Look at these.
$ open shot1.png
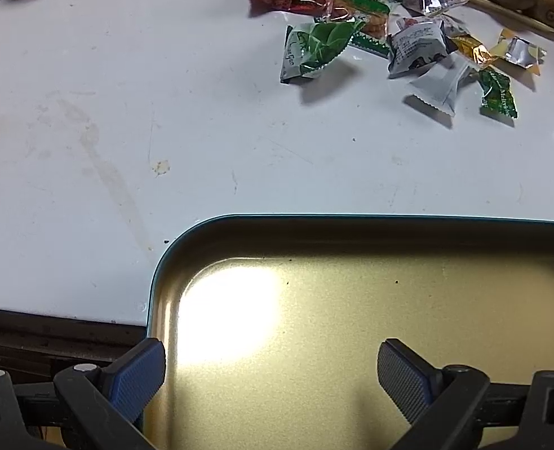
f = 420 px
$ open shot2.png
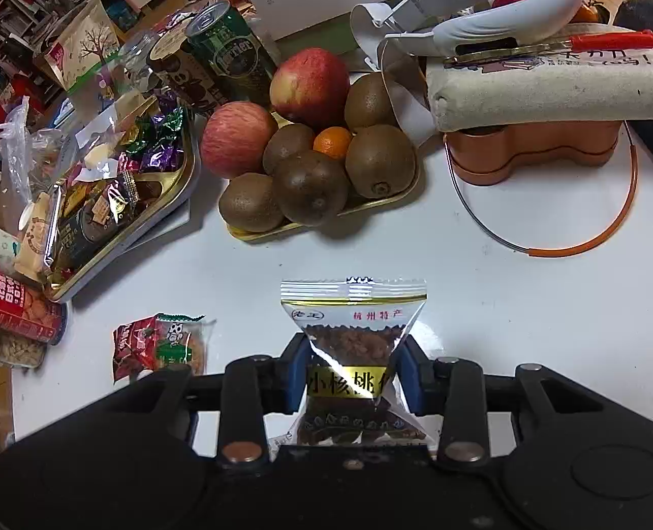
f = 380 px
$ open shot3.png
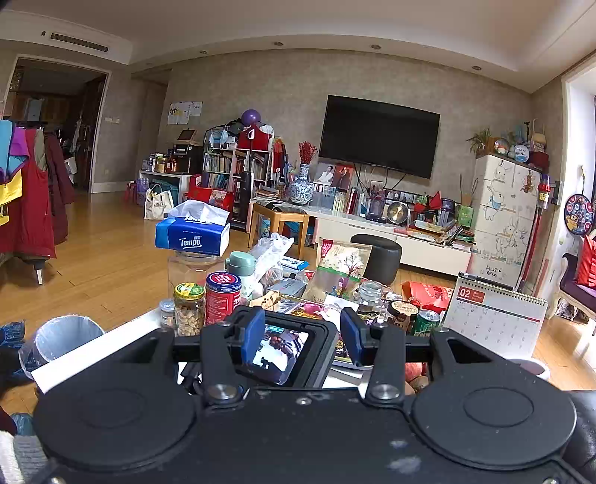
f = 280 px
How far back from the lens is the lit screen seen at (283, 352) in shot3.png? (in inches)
Roughly 7.1 inches
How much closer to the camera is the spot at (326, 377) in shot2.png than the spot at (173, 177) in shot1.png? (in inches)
4.6 inches
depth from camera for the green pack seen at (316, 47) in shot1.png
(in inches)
Roughly 10.7 inches
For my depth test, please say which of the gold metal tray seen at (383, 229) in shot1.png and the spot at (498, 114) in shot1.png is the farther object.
The spot at (498, 114) in shot1.png
